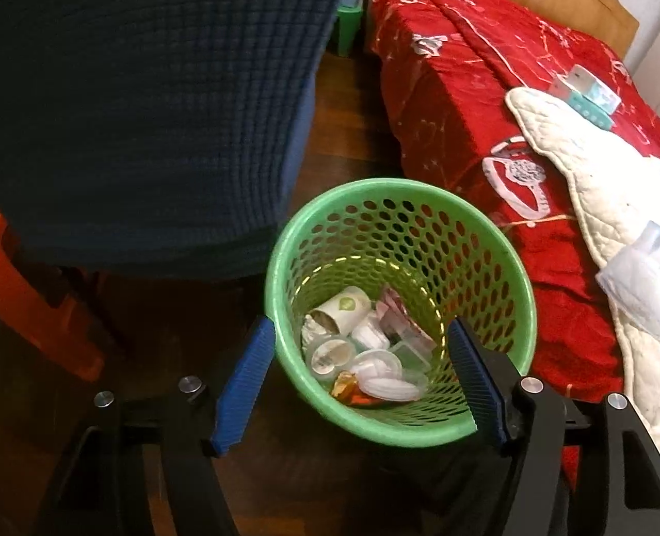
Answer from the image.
Operator: Depth of pixel 558,53 from the viewer? A rough figure will do.
Robot: Approximately 88 centimetres
Operator: Depth of pixel 147,159 from the viewer? A rough figure will do.
Robot: Approximately 18 centimetres
Operator: Depth of pixel 566,204 from the viewer? A rough figure will do.
Robot: Approximately 33 centimetres
Operator: Depth of pixel 323,206 from the viewer? A rough figure will do.
Robot: Approximately 30 centimetres
Operator: Depth of pixel 568,347 from the viewer? A rough figure will do.
Robot: Approximately 26 centimetres
